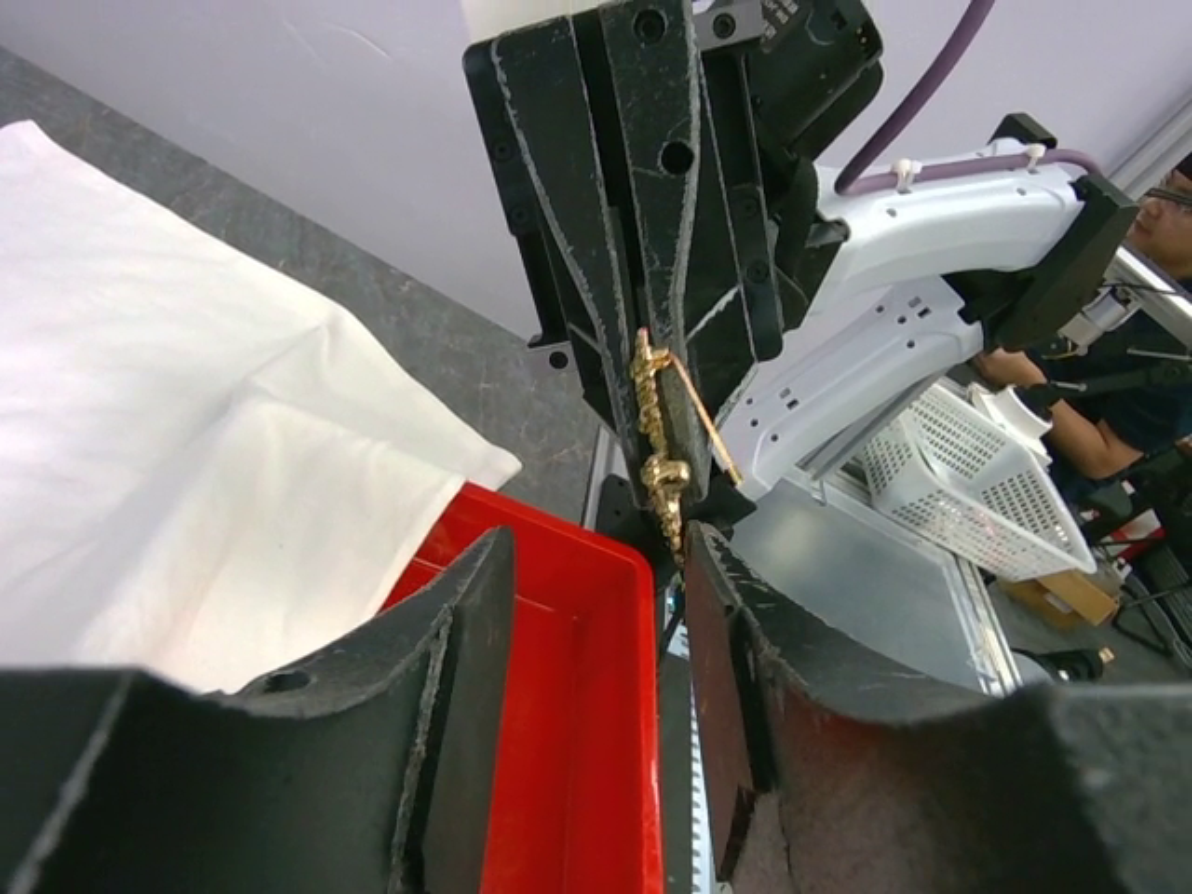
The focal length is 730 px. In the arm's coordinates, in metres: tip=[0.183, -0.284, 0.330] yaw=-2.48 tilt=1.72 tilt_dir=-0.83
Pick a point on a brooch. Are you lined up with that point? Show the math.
Brooch: at (658, 438)
Where the gripper would land if lowered straight down: (598, 541)
Offset right in the image ~ 0.001 m
Offset up in the image ~ 0.012 m
Image right, in the arm's axes = (cos(yaw), sin(yaw)) = (cos(-2.48), sin(-2.48)) = (-0.789, -0.614)
Image up, in the arm's axes = (-sin(yaw), cos(yaw)) = (0.614, -0.789)
Move = offset right * image right + offset up * image up = 0.001 * (-0.789, -0.614) + 0.012 * (0.614, -0.789) = (0.007, -0.010) m
Target = tip + move = (0.183, -0.284) + (0.007, -0.010) = (0.190, -0.294) m
Length of the move = sqrt(0.007**2 + (-0.010)**2) = 0.012 m
Lined up (within 0.02 m)? 0.012 < 0.02, so yes
